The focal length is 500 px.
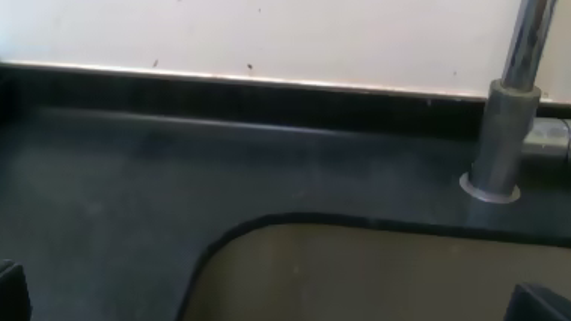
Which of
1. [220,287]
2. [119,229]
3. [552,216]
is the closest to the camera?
[220,287]

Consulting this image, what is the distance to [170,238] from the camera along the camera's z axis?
34.9cm

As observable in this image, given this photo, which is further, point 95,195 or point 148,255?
point 95,195

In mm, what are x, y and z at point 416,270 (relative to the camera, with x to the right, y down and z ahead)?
(89, 75, 347)

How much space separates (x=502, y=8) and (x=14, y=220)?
43.6 cm

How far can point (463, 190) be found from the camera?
16.06 inches

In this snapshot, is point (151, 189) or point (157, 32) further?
point (157, 32)

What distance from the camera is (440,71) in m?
0.464

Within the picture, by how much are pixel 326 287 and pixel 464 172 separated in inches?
6.92

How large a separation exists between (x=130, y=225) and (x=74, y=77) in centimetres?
21.1

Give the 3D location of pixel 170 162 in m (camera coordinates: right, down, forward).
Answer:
(-0.101, 0.001, 0.432)

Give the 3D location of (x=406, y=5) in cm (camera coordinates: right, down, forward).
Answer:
(10.7, -13.9, 43.7)

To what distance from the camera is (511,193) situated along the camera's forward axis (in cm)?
40.0

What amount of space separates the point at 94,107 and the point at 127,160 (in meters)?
0.108

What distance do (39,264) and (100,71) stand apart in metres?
0.228

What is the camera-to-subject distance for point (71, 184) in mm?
400

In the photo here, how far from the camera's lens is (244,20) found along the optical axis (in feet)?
1.502

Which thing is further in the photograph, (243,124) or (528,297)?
(243,124)

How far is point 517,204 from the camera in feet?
1.296

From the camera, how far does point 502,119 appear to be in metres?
0.365

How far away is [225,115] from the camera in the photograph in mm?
493

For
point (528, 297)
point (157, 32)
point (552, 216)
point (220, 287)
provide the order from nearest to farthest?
point (528, 297) < point (220, 287) < point (552, 216) < point (157, 32)

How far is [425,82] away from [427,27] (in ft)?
0.172
